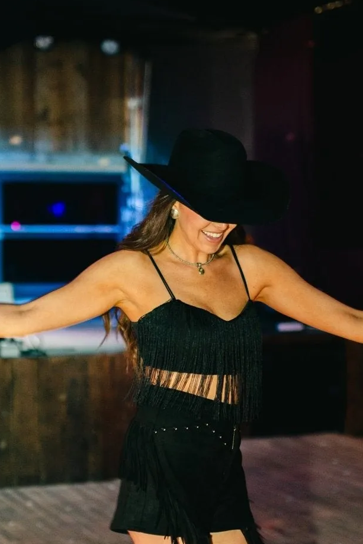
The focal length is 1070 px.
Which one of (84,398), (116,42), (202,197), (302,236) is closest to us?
(202,197)

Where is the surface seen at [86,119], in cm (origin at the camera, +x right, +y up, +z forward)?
(-88, 141, 998)

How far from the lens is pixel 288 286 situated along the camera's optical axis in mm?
2478

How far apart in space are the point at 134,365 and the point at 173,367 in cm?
14

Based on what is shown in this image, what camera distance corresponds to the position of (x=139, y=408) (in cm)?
235

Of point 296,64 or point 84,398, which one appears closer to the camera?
point 84,398

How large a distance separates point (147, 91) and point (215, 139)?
7.89 m

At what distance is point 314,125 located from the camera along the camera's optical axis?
797 cm

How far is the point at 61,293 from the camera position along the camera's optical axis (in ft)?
7.60

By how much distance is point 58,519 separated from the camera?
5.31m

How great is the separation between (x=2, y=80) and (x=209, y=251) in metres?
7.69

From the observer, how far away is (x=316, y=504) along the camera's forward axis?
5556 millimetres

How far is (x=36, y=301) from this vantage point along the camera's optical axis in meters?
2.34

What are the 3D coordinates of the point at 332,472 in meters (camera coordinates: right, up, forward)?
(0.89, -1.18, 6.31)

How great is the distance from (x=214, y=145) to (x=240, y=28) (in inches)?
252

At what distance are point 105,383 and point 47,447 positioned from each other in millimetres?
498

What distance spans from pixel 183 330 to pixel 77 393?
3.95 metres

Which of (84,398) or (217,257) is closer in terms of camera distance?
(217,257)

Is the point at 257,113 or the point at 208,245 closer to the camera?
the point at 208,245

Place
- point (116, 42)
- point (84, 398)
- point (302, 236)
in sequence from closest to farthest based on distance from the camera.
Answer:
1. point (84, 398)
2. point (302, 236)
3. point (116, 42)

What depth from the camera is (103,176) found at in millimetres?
10190

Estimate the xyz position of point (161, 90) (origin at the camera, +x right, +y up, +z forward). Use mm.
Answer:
(-185, 1681, 10064)

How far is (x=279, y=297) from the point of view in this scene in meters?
2.49
